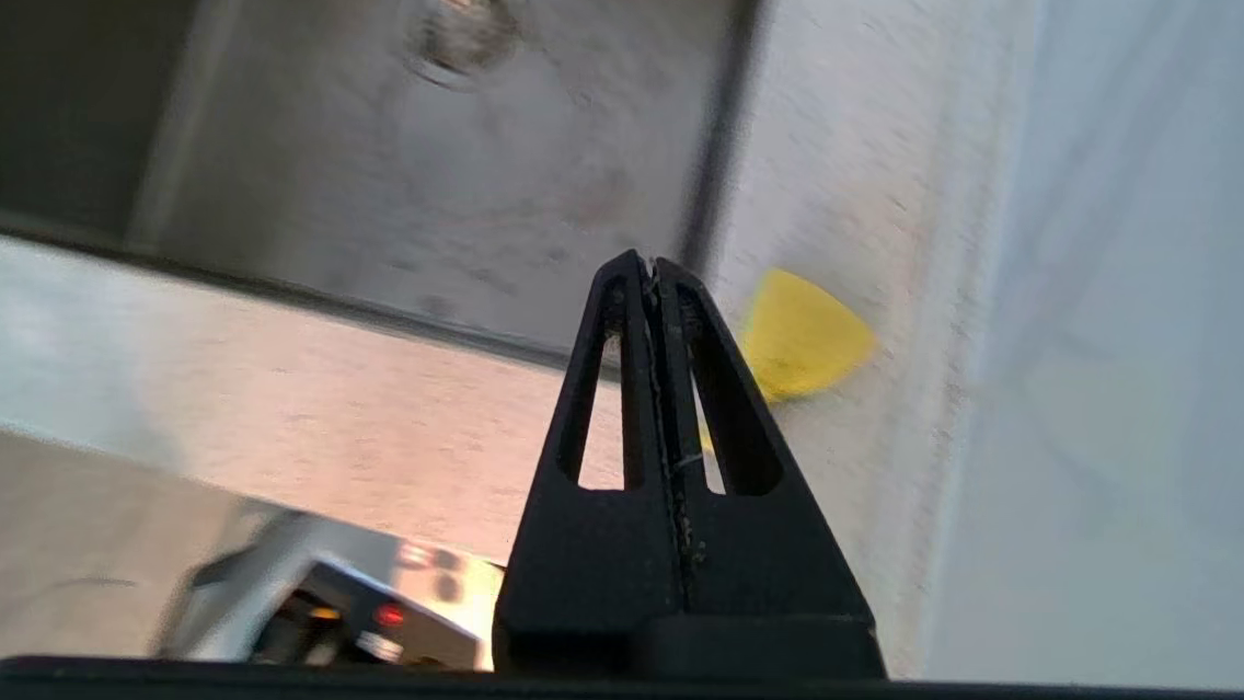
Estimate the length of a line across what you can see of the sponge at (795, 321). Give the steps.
True size: about 6.4 cm
Edges: (768, 271), (830, 386)
Size in the image = sqrt((830 - 768)^2 + (386 - 271)^2) = 131 px
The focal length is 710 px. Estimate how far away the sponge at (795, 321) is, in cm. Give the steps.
Distance from the camera = focal length * true size / size in the image = 710 * 6.4 / 131 = 34.7 cm
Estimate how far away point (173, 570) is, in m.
1.306
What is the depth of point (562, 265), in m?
0.609
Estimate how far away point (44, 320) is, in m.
0.400
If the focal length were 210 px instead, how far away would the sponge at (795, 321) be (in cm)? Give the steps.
Distance from the camera = focal length * true size / size in the image = 210 * 6.4 / 131 = 10.3 cm
